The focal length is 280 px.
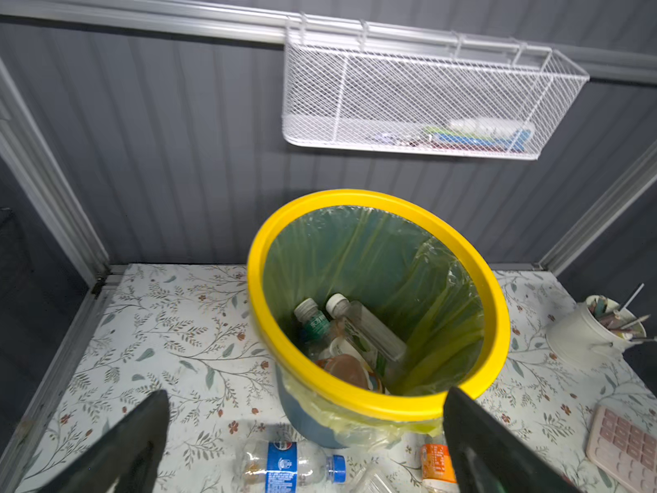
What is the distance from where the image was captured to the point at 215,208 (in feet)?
1.895

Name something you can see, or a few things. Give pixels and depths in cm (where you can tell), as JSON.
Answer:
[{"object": "blue-labelled bottle", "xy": [286, 465], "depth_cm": 37.0}, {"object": "pink calculator", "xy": [636, 452]}]

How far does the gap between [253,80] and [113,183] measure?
1.099ft

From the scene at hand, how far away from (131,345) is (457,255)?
57.5 cm

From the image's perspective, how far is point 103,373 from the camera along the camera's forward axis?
45.3 centimetres

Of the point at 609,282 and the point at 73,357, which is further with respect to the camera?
the point at 609,282

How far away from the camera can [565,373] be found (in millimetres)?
609

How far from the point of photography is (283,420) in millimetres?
458

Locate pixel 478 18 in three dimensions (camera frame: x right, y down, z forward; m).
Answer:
(0.214, -0.308, 0.420)

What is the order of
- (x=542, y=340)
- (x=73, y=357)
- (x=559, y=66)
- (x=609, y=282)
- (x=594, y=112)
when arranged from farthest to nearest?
(x=609, y=282), (x=542, y=340), (x=594, y=112), (x=73, y=357), (x=559, y=66)

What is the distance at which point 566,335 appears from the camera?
608mm

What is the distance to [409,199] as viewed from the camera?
64.8 cm

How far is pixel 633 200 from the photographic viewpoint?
686 mm

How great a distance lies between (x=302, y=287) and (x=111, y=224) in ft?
1.487

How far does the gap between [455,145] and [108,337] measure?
68.4 centimetres

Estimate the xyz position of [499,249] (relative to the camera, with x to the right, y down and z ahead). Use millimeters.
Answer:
(466, 7, 804)

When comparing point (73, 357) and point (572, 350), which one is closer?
point (73, 357)

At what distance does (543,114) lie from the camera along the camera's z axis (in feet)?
1.368
